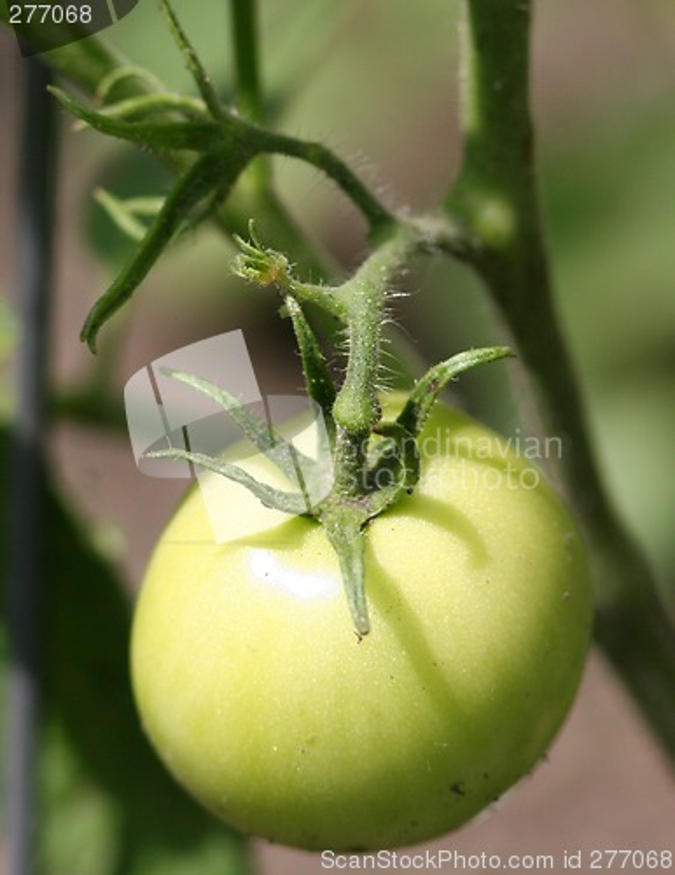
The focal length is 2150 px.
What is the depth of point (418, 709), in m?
0.29
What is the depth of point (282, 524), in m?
0.30
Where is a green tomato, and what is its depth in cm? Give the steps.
Pixel: (387, 688)
Opposite edges: (156, 744), (583, 562)
Span in the image = sqrt((583 - 156)^2 + (744 - 562)^2) = 464 px
Physical span ≈ 6.3 cm
Depth = focal length * physical span / span in the image = 2150 * 6.3 / 464 = 29.2 cm
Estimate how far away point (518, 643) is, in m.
0.29
